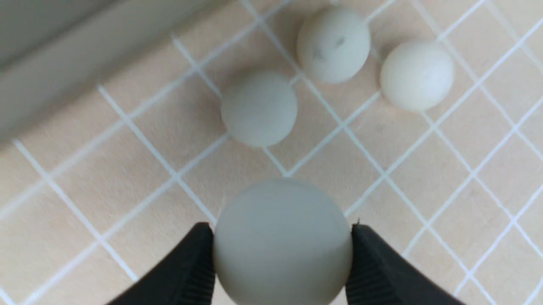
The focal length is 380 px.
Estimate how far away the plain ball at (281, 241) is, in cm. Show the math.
Physical size ≈ 3.7 cm
Endpoints: (214, 241), (351, 241)
Size in pixels = 351 - 214 = 137 px
Depth = focal length × physical size / size in pixels = 380 × 3.7 / 137 = 10.3 cm
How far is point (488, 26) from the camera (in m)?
0.263
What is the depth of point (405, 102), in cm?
22.1
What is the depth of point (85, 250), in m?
0.188
